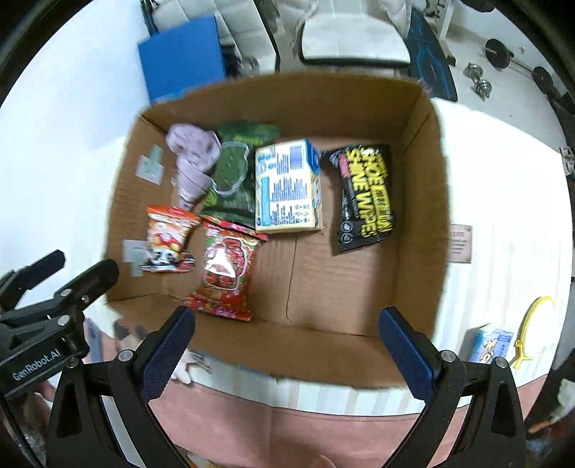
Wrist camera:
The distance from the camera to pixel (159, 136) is 25.6 centimeters.
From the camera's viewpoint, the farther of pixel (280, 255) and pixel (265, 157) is pixel (280, 255).
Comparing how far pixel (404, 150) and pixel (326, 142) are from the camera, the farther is pixel (326, 142).
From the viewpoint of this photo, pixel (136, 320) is 18.9 centimeters away.
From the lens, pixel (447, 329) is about 21.6 centimeters away.
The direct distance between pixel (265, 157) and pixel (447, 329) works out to 31.1 centimeters.
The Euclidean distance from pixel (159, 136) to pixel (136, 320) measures 25.0 centimeters.
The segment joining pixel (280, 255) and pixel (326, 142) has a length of 15.6 centimeters.
